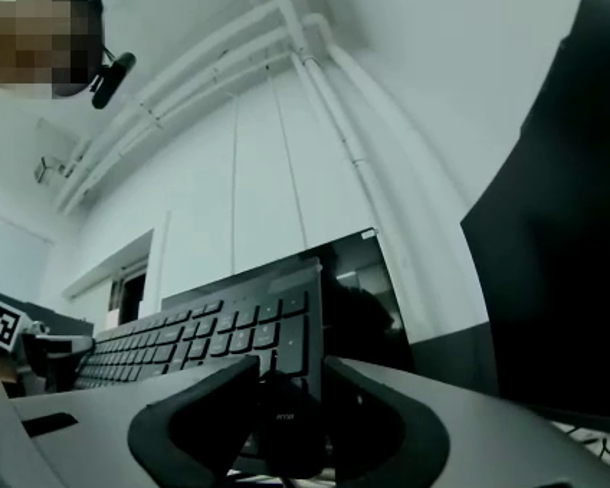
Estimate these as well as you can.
1. is the spot at (x=262, y=78) further away than 60 cm from cam
Reply YES or NO.
YES.
2. For the spot at (x=404, y=180) and the spot at (x=435, y=208), how much farther from the camera is the first? (in cm) Digits only.
11.4
3. What is the distance between the camera and the spot at (x=317, y=108)? (in cm) Digits only.
87.5
4. Tell me the distance from the camera to the spot at (x=463, y=133). (in cm) Digits only.
60.8
5. Under 150 cm from the camera, the spot at (x=236, y=264)? Reply YES or NO.
YES.
6. Judging from the image, how far is the spot at (x=262, y=78) from the spot at (x=317, y=108)? (in cm) Digits only.
93.3
7. Need depth of the spot at (x=440, y=108) from the camera. (in cm) Digits only.
68.3
